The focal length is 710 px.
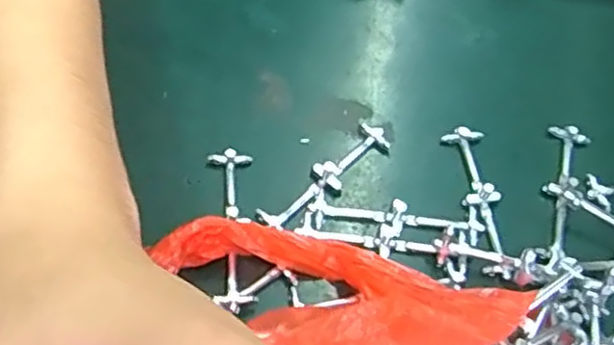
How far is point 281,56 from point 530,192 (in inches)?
5.15

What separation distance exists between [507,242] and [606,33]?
0.480 ft

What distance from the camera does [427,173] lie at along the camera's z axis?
314mm

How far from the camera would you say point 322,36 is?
349 millimetres

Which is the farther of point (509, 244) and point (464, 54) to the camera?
point (464, 54)

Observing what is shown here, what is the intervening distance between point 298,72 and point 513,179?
110mm

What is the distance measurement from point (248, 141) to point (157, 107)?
4.7 centimetres

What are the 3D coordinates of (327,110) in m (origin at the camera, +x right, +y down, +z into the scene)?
(0.010, -0.029, 0.324)

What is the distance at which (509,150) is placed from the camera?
32.2 cm

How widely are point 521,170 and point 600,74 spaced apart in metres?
0.08

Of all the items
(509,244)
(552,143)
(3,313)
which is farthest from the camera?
(552,143)

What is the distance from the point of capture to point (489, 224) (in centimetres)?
29.9

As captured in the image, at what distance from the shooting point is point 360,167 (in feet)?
1.01

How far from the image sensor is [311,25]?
0.35 meters

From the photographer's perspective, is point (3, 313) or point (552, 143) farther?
point (552, 143)

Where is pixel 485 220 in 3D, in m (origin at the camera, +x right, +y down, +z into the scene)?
(0.075, 0.020, 0.299)

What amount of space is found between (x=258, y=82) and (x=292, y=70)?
18mm

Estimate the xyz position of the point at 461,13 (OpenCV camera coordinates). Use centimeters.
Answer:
(7.9, -8.1, 36.1)

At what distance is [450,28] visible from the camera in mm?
353

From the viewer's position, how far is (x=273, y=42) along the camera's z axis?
1.129 ft

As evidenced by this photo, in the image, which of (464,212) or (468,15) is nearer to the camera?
(464,212)

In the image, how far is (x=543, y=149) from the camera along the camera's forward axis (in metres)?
0.33

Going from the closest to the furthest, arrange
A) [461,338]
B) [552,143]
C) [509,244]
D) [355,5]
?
[461,338] → [509,244] → [552,143] → [355,5]
